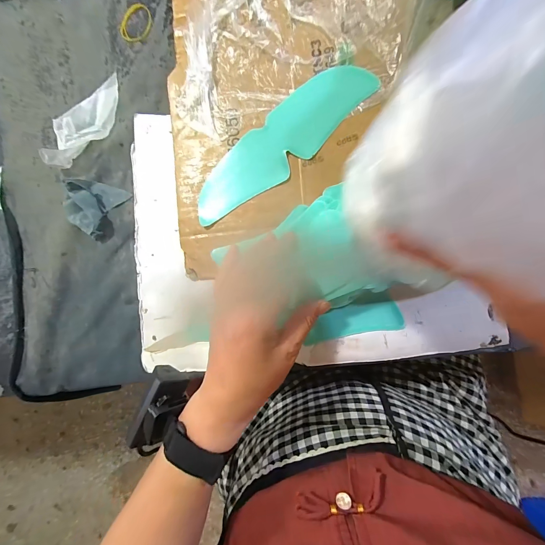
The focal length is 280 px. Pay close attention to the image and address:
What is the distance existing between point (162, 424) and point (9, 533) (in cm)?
152.6

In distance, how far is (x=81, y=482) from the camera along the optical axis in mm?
1068

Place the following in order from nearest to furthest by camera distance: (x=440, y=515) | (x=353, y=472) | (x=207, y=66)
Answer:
(x=440, y=515)
(x=353, y=472)
(x=207, y=66)

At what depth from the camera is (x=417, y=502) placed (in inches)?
7.91

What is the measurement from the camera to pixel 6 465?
1.193m

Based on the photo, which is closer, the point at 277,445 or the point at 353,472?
the point at 353,472

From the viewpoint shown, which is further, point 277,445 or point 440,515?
point 277,445

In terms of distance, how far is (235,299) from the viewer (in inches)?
8.97

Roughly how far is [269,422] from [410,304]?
243 mm

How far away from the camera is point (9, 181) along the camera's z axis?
1.122 feet

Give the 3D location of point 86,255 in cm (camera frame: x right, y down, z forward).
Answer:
(-22.2, -2.0, 33.3)

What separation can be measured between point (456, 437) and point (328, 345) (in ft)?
0.658

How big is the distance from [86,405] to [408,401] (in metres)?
1.213

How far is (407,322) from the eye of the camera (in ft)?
0.955

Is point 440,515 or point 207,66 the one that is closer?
point 440,515

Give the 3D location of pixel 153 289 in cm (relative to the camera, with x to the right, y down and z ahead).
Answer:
(-13.7, 2.0, 32.3)

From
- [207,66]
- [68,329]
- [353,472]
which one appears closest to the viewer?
[353,472]

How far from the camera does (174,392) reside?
0.261 meters

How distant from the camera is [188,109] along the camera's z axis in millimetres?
312

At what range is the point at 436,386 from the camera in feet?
1.260

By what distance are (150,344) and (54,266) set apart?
148 millimetres

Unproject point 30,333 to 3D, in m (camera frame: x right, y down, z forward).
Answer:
(-0.283, 0.071, 0.328)

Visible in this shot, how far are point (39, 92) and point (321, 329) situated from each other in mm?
447
